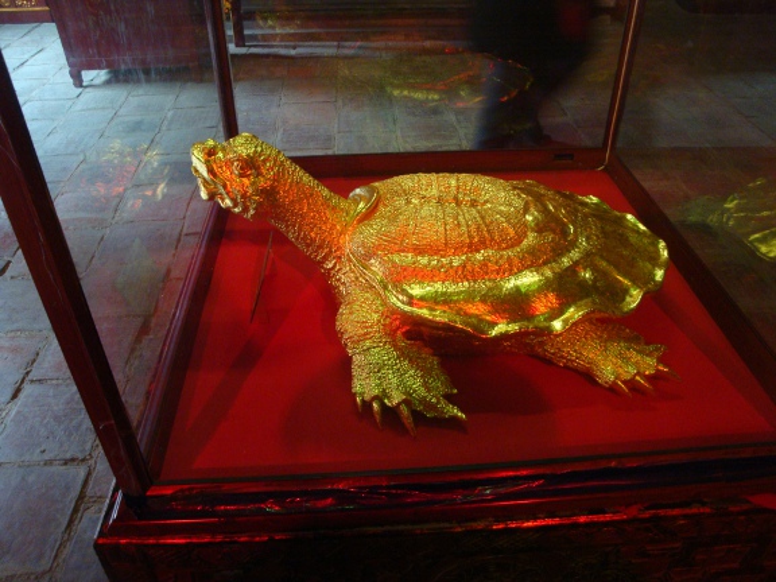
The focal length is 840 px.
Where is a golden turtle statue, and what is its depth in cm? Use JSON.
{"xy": [454, 271], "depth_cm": 112.4}
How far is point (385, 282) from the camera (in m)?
1.129
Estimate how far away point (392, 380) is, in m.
1.094
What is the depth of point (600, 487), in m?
1.059
